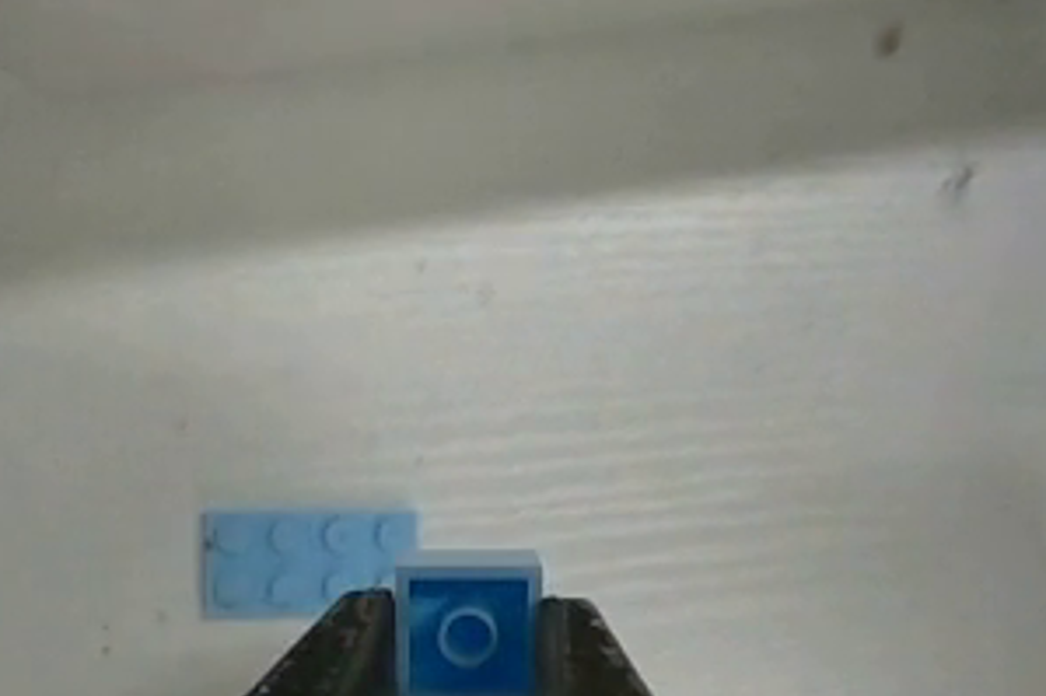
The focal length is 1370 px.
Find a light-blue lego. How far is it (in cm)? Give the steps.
Location: (274, 564)
Edges: (204, 564), (397, 564)
Size in pixels = 397 - 204 = 193 px
Real size ≈ 2.9 cm
Depth = focal length * real size / size in pixels = 1370 * 2.9 / 193 = 20.6 cm
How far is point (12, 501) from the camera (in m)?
0.197
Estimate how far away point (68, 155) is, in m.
0.198
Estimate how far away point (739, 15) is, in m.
0.225
